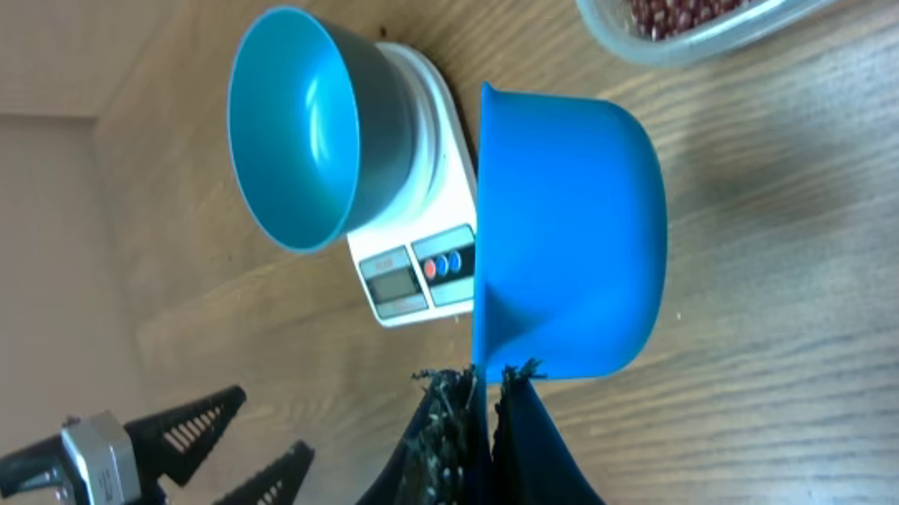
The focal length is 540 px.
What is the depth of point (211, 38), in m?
0.639
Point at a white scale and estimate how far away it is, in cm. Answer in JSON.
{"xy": [414, 245], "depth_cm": 42.1}
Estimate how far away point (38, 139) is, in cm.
88.9
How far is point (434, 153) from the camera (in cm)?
38.4
